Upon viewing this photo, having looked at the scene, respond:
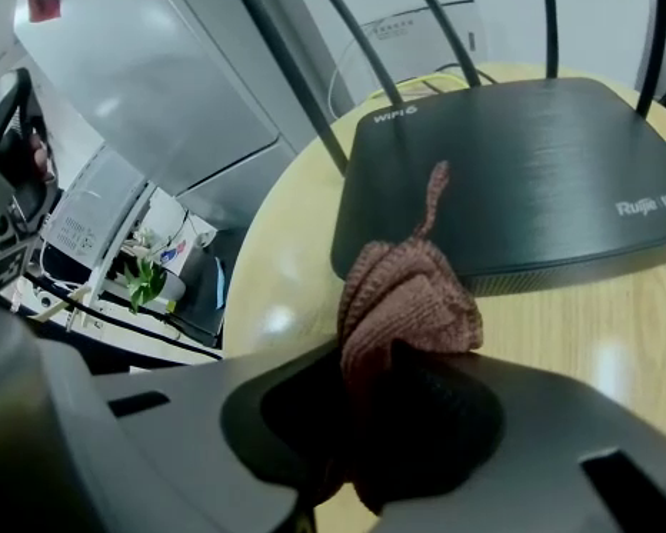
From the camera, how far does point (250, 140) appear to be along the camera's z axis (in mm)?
429

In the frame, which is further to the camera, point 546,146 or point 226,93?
point 226,93

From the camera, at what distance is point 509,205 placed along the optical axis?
0.257 ft

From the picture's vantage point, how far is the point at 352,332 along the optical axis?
0.098 metres

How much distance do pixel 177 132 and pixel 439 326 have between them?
63.8cm

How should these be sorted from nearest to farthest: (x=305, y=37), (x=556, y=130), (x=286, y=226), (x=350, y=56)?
(x=556, y=130) → (x=286, y=226) → (x=350, y=56) → (x=305, y=37)

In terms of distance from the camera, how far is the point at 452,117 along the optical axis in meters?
0.117

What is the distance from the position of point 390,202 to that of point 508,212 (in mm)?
66

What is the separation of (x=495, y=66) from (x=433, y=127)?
26.0 cm

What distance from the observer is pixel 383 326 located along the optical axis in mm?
92

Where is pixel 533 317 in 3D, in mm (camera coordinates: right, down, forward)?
(113, 35, 93)

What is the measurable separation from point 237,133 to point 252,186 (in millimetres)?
164

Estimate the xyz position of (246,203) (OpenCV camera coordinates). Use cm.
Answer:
(-26.9, -18.5, 63.1)

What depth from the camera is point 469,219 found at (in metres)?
0.087

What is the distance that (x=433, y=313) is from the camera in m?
0.087

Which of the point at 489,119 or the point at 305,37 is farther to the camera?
the point at 305,37

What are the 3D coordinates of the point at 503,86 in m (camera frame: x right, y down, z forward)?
(0.138, -0.145, 0.103)

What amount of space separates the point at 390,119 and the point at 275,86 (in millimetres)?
472

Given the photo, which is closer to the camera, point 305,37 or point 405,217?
point 405,217

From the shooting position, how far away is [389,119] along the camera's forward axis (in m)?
0.151

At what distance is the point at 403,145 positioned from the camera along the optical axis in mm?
129

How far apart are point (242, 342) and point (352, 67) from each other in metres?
0.689

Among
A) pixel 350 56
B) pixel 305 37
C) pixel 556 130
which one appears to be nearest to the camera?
pixel 556 130
